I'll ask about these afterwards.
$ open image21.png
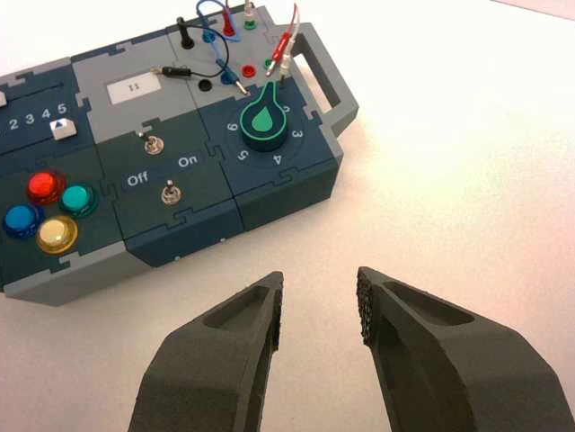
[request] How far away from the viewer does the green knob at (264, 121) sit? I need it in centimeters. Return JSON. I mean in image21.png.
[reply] {"result_cm": 35.4}
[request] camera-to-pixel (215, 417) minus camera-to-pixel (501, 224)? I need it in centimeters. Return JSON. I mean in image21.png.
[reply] {"result_cm": -35.8}
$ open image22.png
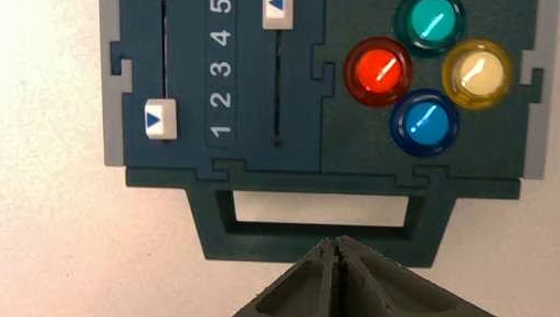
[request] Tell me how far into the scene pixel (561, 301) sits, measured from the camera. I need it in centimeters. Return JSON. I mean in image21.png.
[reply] {"result_cm": 39.8}
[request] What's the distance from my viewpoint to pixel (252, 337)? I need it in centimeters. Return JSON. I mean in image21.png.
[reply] {"result_cm": 8.3}
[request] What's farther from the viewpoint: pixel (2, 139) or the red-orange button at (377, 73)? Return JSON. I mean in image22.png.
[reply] {"result": "pixel (2, 139)"}
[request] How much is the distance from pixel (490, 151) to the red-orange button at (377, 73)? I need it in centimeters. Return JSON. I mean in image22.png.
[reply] {"result_cm": 7.0}
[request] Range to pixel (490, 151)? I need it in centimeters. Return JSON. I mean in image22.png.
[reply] {"result_cm": 23.2}
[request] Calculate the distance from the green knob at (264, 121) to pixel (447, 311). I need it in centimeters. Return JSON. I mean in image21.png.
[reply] {"result_cm": 28.9}
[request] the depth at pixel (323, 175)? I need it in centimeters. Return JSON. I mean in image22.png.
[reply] {"result_cm": 24.1}
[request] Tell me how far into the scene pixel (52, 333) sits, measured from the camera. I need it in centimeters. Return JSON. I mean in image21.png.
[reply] {"result_cm": 39.2}
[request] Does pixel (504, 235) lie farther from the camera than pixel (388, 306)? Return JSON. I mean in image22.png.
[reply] {"result": true}
